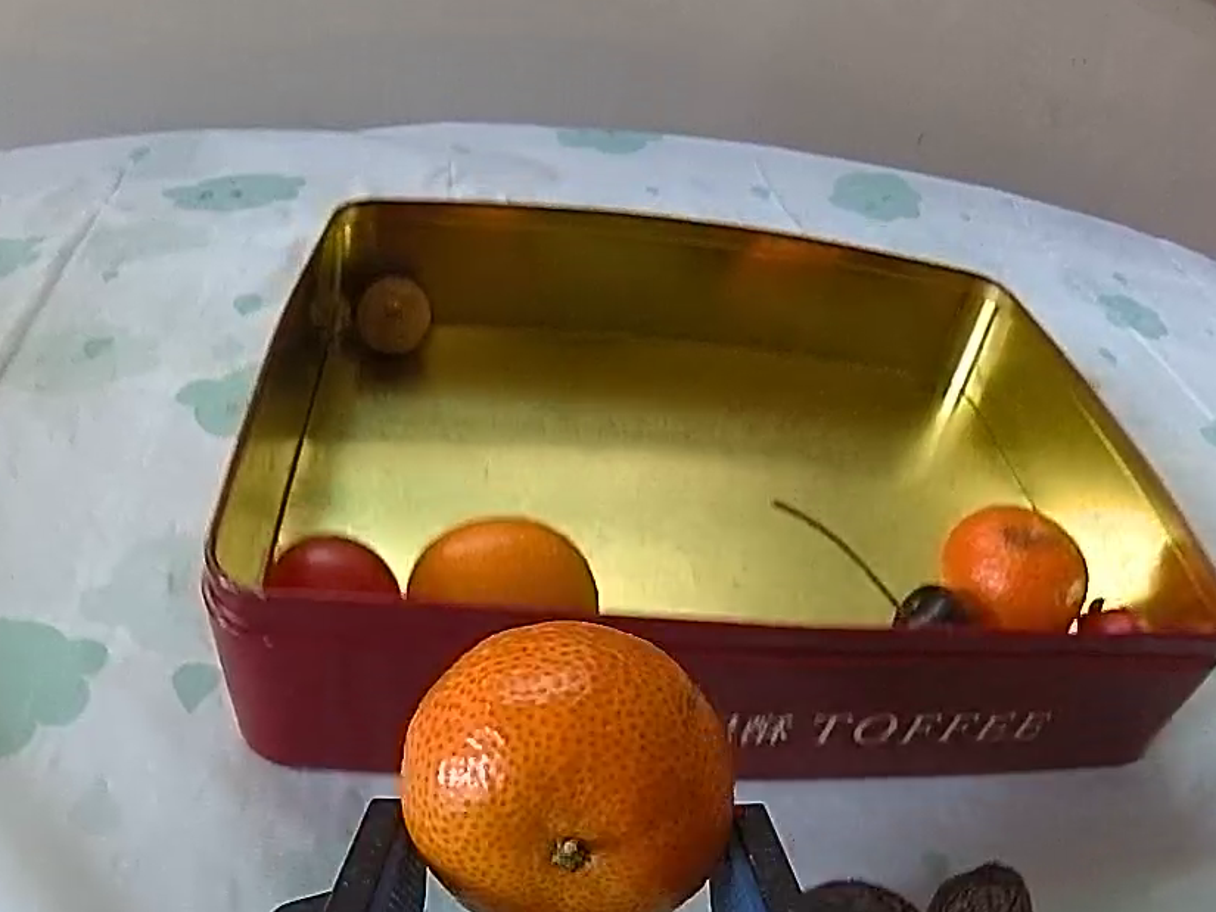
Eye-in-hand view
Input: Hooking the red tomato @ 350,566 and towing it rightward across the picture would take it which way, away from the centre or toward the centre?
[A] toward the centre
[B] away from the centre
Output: [A]
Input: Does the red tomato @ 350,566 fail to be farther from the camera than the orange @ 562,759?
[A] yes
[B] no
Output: [B]
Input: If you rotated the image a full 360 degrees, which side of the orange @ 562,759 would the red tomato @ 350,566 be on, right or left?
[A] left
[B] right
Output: [A]
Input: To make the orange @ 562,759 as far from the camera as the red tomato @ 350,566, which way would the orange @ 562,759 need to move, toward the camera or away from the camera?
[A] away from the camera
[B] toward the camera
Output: [A]
